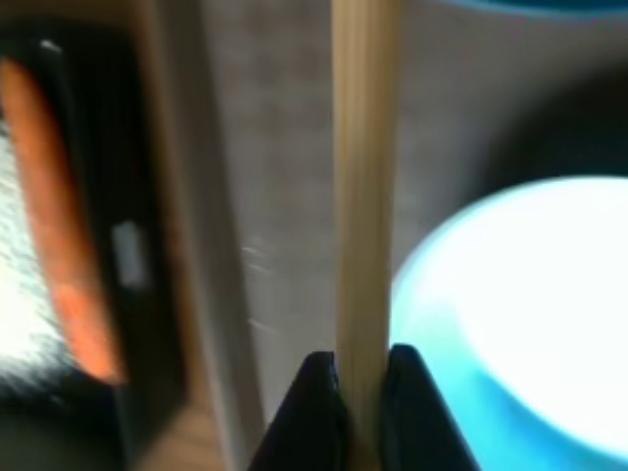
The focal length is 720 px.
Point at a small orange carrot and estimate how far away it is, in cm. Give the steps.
Location: (45, 169)
Edges: (12, 61), (101, 378)
Apparent span = √((101 - 12)² + (378 - 61)²) = 329 px
Real span ≈ 13.1 cm
Depth = focal length × real span / apparent span = 720 × 13.1 / 329 = 28.7 cm
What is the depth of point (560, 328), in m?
0.215
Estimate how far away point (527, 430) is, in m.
0.223
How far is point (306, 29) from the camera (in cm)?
24.2
